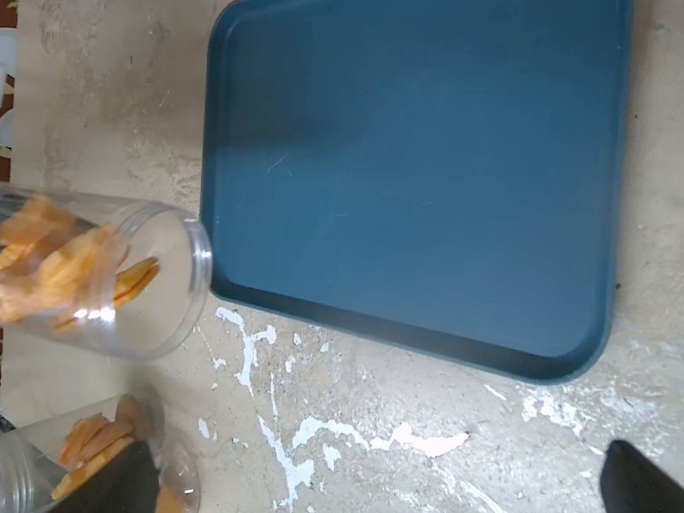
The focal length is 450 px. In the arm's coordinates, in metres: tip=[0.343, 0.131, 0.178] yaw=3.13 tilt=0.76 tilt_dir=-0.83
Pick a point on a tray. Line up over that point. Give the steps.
Tray: pixel (416, 97)
Going straight down, the gripper lands at: (552, 337)
Gap right in the picture ~ -0.075 m
Gap up in the picture ~ 0.127 m
Picture right, in the arm's axes = (cos(yaw), sin(yaw)) = (cos(3.13), sin(3.13)) = (-1.000, 0.012)
Picture up, in the arm's axes = (-sin(yaw), cos(yaw)) = (-0.012, -1.000)
Move = gap right * picture right + gap up * picture up = -0.075 * (-1.000, 0.012) + 0.127 * (-0.012, -1.000) = (0.073, -0.128) m
Goal = tip + move = (0.343, 0.131) + (0.073, -0.128) = (0.416, 0.003) m
Distance to move = sqrt(0.073**2 + (-0.128)**2) = 0.147 m
Already lined up (within 0.02 m)? 0.147 >= 0.02, so no
